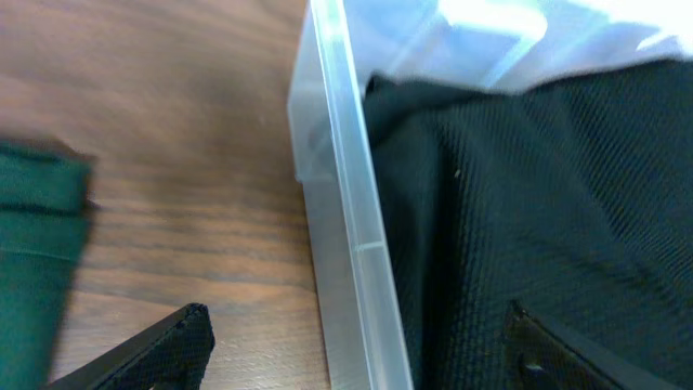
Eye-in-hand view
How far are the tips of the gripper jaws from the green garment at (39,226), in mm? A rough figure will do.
154 millimeters
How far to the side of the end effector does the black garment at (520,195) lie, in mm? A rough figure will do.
right: 83 millimeters
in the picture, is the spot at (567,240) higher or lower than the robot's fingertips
higher
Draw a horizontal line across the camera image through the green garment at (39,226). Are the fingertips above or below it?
below
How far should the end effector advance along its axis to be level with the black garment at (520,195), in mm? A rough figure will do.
81 millimeters
